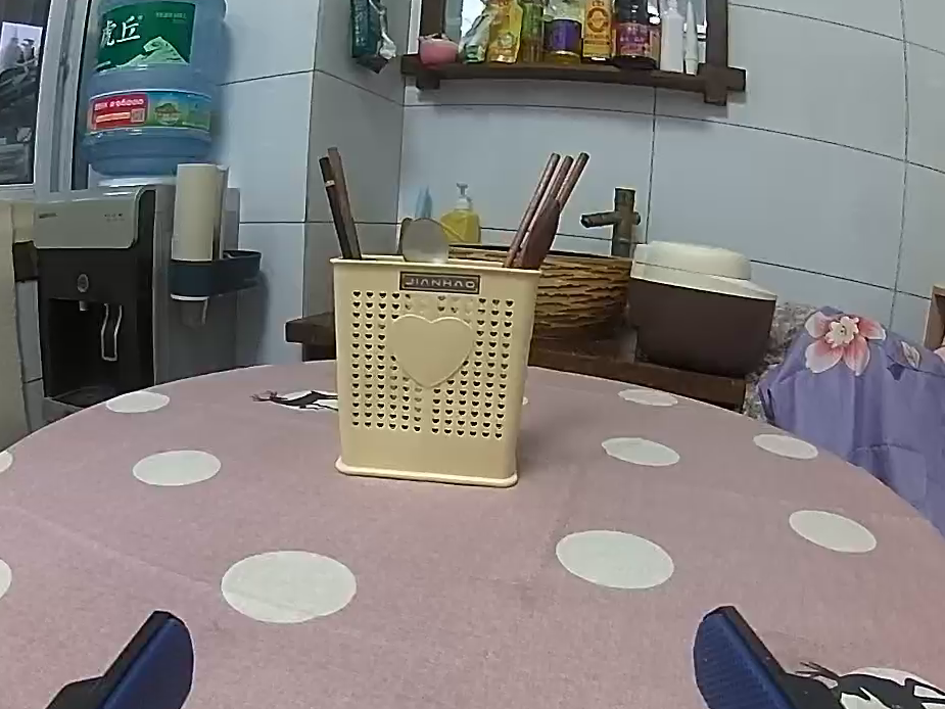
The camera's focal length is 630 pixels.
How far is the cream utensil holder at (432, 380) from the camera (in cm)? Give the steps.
Physical span ≈ 13.3 cm
Opposite edges: (336, 363), (525, 378)
Apparent span = √((525 - 336)² + (378 - 363)²) = 190 px
Distance from the camera = focal length · physical span / apparent span = 630 · 13.3 / 190 = 44.1 cm
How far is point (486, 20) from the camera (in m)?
1.186
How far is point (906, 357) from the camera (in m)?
0.772
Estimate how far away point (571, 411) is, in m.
0.658
